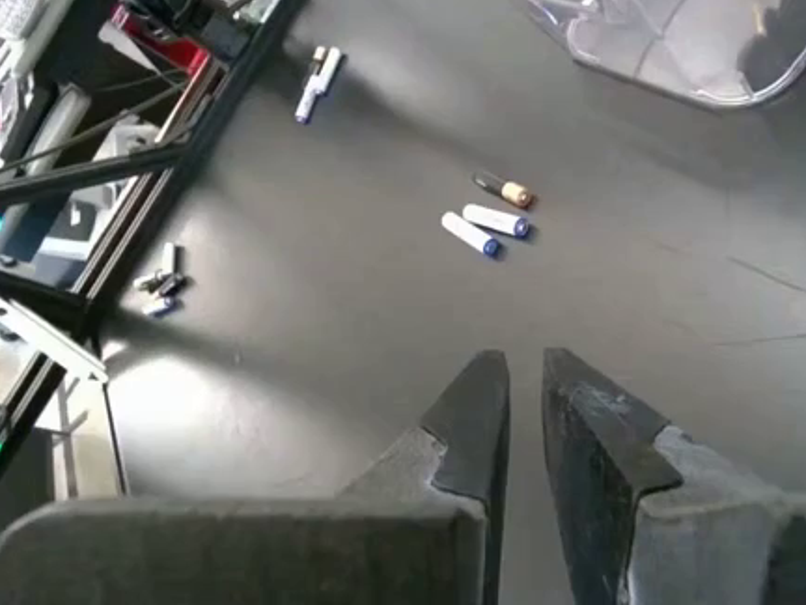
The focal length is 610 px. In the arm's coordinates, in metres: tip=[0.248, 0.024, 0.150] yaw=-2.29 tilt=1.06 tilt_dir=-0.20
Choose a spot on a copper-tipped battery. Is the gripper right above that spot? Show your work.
Copper-tipped battery: pixel (510, 191)
Going straight down, the gripper lands at: (781, 490)
Offset right in the picture: about -0.099 m
Offset up in the picture: about 0.170 m
Picture right, in the arm's axes = (cos(yaw), sin(yaw)) = (cos(-2.29), sin(-2.29)) = (-0.659, -0.752)
Picture up, in the arm's axes = (-sin(yaw), cos(yaw)) = (0.752, -0.659)
Move = offset right * picture right + offset up * picture up = -0.099 * (-0.659, -0.752) + 0.170 * (0.752, -0.659) = (0.193, -0.038) m
New position = tip + move = (0.248, 0.024) + (0.193, -0.038) = (0.441, -0.014) m
Length of the move = sqrt(0.193^2 + (-0.038)^2) = 0.197 m
Lined up (within 0.02 m)? 0.197 >= 0.02, so no
